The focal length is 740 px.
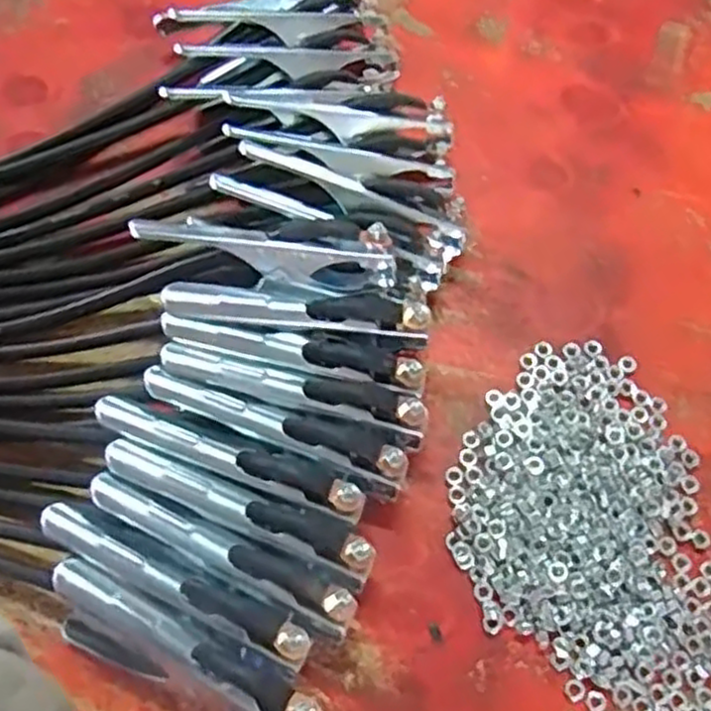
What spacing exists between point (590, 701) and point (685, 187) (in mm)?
325

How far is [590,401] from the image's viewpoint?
0.414 m

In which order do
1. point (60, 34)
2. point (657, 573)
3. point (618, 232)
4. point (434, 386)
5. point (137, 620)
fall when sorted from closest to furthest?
point (137, 620)
point (657, 573)
point (434, 386)
point (618, 232)
point (60, 34)

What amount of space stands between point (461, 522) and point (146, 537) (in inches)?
6.32

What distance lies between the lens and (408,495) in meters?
0.400

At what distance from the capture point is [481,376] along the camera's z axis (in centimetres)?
42.9

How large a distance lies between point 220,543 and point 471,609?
13.4 cm

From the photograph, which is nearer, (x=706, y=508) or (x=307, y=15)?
(x=706, y=508)

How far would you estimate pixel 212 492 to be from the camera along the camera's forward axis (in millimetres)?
358

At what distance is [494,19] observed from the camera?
0.546 meters

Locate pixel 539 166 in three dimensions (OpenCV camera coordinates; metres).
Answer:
(0.123, -0.124, 0.493)

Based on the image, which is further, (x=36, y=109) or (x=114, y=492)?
(x=36, y=109)

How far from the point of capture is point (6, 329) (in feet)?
1.432

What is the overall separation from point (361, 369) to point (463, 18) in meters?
0.304

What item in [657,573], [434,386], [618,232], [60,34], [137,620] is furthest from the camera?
[60,34]

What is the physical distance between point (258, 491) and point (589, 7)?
432 millimetres

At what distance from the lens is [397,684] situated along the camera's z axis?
1.191 ft

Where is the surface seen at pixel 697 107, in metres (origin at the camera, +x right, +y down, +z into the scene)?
(0.236, -0.169, 0.511)

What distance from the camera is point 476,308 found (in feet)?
1.472

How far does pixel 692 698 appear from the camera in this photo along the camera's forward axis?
353 millimetres

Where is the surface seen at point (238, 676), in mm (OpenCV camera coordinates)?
(-53, 145, 325)

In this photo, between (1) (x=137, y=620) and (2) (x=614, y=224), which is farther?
(2) (x=614, y=224)

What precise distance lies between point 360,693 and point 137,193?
32.0 cm
